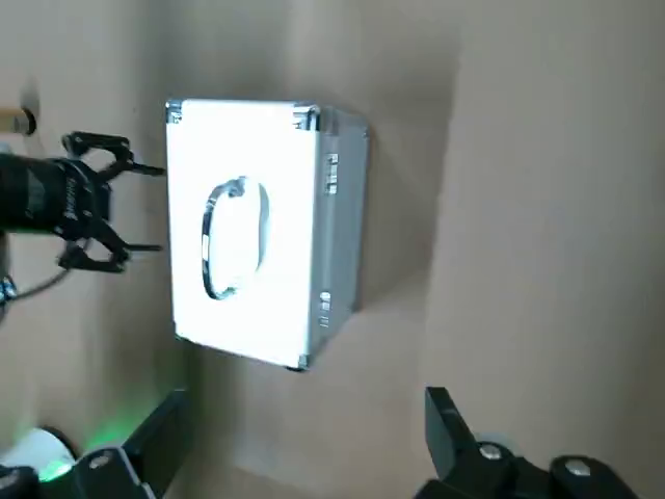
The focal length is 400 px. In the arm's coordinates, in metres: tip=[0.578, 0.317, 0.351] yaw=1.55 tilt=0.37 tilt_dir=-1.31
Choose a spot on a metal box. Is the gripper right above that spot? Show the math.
Metal box: pixel (266, 176)
Where the gripper would land: (430, 237)
Offset right in the image ≈ -0.124 m
Offset up in the image ≈ 0.075 m
Image right, in the arm's axes = (cos(yaw), sin(yaw)) = (cos(1.55), sin(1.55)) = (0.021, 1.000)
Image up, in the arm's axes = (-sin(yaw), cos(yaw)) = (-1.000, 0.021)
Move = offset right × image right + offset up × image up = -0.124 × (0.021, 1.000) + 0.075 × (-1.000, 0.021) = (-0.078, -0.122) m
New position = tip + move = (0.578, 0.317) + (-0.078, -0.122) = (0.500, 0.195) m
Distance to move = √((-0.078)² + (-0.122)²) = 0.145 m
Lined up (within 0.02 m)? 0.145 ≥ 0.02, so no
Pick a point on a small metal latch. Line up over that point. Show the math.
Small metal latch: pixel (334, 158)
Where the gripper would land: (430, 237)
Offset right in the image ≈ -0.077 m
Offset up in the image ≈ 0.090 m
Image right, in the arm's axes = (cos(yaw), sin(yaw)) = (cos(1.55), sin(1.55)) = (0.021, 1.000)
Image up, in the arm's axes = (-sin(yaw), cos(yaw)) = (-1.000, 0.021)
Move = offset right × image right + offset up × image up = -0.077 × (0.021, 1.000) + 0.090 × (-1.000, 0.021) = (-0.092, -0.075) m
New position = tip + move = (0.578, 0.317) + (-0.092, -0.075) = (0.486, 0.242) m
Distance to move = √((-0.092)² + (-0.075)²) = 0.119 m
Lined up before moving (within 0.02 m)? 0.119 ≥ 0.02, so no
